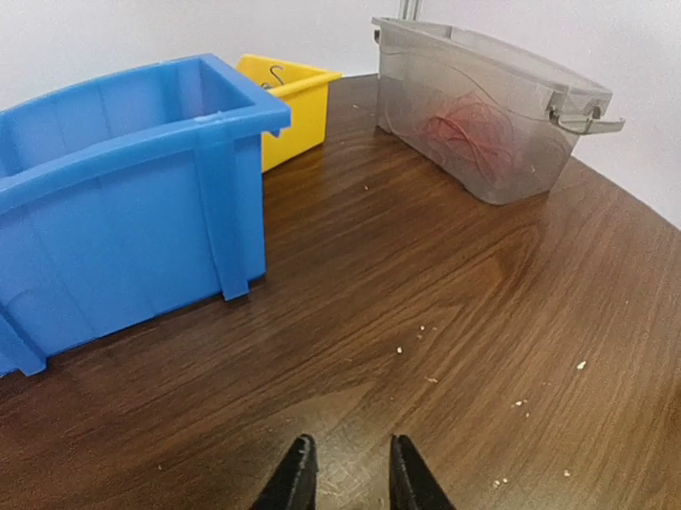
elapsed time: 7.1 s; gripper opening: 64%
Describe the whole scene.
A brown wood-grain surface holds a blue bin on the left, a smaller yellow bin behind it, and a clear plastic container with reddish strands inside towards the upper right. The dark tips of a gripper show at the bottom edge, and small pale specks are scattered on the surface. The background is a plain white wall.
Give the range difference of the table at (479, 352) relative to pixel (241, 150). Roughly is fine.
The distance from the camera to the table at (479, 352) exceeds that to pixel (241, 150) by 5 centimeters.
Which is further into the scene, pixel (608, 262) or pixel (289, 308)?
Of the two, pixel (608, 262) and pixel (289, 308), the farther is pixel (608, 262).
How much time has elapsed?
7.1 seconds
Let me check the distance from the table at (479, 352) to pixel (632, 208). Roughly is fine.
The Euclidean distance from the table at (479, 352) to pixel (632, 208) measures 36 centimeters.
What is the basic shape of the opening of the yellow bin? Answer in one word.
Rectangular
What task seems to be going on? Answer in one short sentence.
The gripper's task isn't clear, as it is open and holding nothing above the surface.
